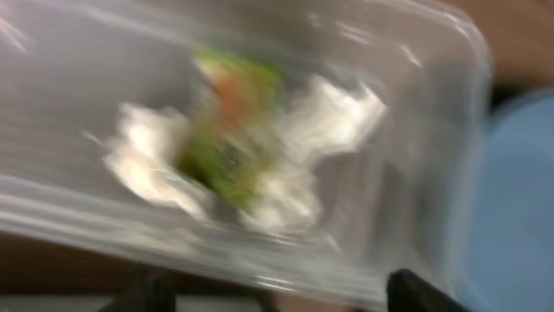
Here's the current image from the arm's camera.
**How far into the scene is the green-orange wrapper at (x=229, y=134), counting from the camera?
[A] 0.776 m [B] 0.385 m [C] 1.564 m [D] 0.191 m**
[D] 0.191 m

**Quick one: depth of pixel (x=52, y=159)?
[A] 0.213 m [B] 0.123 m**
[A] 0.213 m

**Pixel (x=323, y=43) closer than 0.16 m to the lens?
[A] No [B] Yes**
[A] No

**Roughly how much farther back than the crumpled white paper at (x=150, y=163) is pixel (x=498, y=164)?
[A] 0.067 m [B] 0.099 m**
[A] 0.067 m

